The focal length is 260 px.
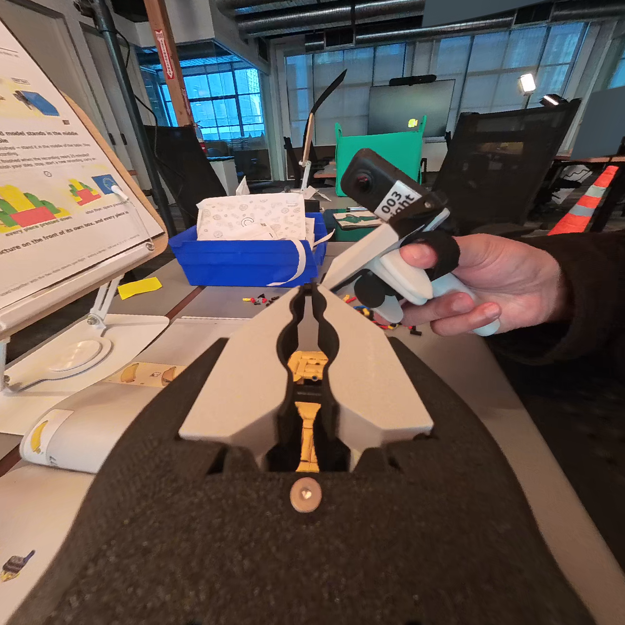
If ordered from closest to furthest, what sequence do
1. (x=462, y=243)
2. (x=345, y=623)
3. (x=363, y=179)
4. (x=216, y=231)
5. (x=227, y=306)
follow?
(x=345, y=623) → (x=462, y=243) → (x=363, y=179) → (x=227, y=306) → (x=216, y=231)

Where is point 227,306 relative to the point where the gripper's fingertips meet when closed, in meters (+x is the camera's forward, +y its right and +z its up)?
(0.334, -0.158, -0.003)

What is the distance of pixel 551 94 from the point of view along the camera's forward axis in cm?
381.3

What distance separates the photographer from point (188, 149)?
52.75 inches

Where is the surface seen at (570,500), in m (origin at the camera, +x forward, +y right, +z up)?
(0.205, 0.202, -0.147)

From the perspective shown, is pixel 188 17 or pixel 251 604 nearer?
pixel 251 604

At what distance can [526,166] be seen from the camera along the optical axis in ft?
3.111

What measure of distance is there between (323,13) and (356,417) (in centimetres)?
672.8

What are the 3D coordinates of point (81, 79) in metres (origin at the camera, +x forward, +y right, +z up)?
(3.527, -3.111, 3.129)

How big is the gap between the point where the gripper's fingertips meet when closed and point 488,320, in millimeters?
141

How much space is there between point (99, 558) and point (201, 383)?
0.129ft

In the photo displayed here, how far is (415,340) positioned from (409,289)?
229 mm

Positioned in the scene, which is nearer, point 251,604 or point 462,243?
point 251,604

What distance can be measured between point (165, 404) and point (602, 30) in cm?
851.3

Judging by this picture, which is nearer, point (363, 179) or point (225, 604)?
point (225, 604)

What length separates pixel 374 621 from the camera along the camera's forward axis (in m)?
0.037

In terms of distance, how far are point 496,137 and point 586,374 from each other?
1.140m

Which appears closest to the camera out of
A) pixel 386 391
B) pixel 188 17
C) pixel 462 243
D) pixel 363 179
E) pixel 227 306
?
pixel 386 391

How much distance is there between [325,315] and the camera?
0.108 m

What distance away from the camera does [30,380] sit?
1.112ft

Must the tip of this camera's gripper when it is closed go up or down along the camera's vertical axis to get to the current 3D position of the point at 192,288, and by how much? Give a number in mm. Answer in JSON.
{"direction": "up", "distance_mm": 37}

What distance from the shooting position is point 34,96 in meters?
0.305

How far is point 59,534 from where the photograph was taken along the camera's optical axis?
0.624 ft

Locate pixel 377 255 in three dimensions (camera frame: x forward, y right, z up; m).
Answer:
(0.165, 0.041, 0.036)

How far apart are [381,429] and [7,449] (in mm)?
403

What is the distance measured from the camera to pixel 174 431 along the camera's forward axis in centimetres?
6.5

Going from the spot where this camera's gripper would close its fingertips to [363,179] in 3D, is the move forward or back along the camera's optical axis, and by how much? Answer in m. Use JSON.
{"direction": "forward", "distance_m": 0.100}
